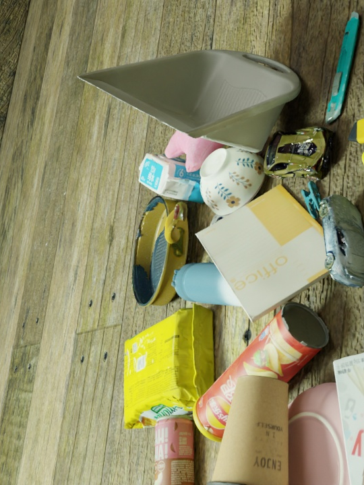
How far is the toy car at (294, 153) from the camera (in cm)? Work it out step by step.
Edge pixels: (265, 154), (331, 154)
Actual size ~ 9.2 cm
Apparent size = 331 - 265 = 66 px
Focal length ~ 620 px
Depth = focal length * actual size / apparent size = 620 * 9.2 / 66 = 86.4 cm
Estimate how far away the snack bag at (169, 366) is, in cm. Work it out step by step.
Edge pixels: (180, 309), (180, 415)
Actual size ~ 17.1 cm
Apparent size = 415 - 309 = 106 px
Depth = focal length * actual size / apparent size = 620 * 17.1 / 106 = 100.0 cm
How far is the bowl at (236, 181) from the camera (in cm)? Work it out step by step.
Edge pixels: (221, 148), (221, 216)
Actual size ~ 10.5 cm
Apparent size = 216 - 148 = 68 px
Depth = focal length * actual size / apparent size = 620 * 10.5 / 68 = 95.7 cm
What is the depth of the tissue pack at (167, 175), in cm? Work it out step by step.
Edge pixels: (139, 171), (199, 185)
Actual size ~ 11.0 cm
Apparent size = sqrt((199 - 139)**2 + (185 - 171)**2) = 62 px
Depth = focal length * actual size / apparent size = 620 * 11.0 / 62 = 110.0 cm
